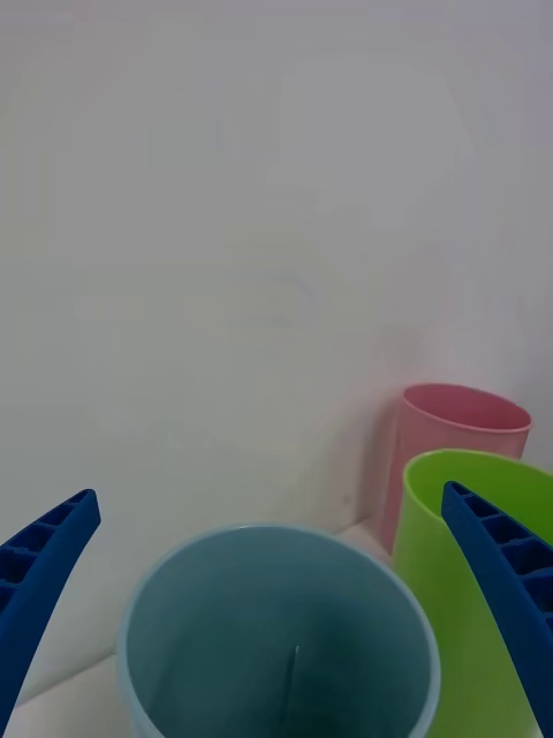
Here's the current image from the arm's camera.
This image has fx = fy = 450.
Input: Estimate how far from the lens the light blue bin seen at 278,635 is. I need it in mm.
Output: About 337 millimeters from the camera.
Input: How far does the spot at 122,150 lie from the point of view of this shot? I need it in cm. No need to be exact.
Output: It's 34 centimeters away.
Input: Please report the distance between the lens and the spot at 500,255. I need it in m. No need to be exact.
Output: Roughly 0.73 meters.
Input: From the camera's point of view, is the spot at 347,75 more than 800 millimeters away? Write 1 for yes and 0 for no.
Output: 0
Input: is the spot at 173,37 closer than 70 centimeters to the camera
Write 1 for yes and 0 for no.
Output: 1
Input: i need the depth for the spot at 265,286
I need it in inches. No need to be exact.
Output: About 18 inches.
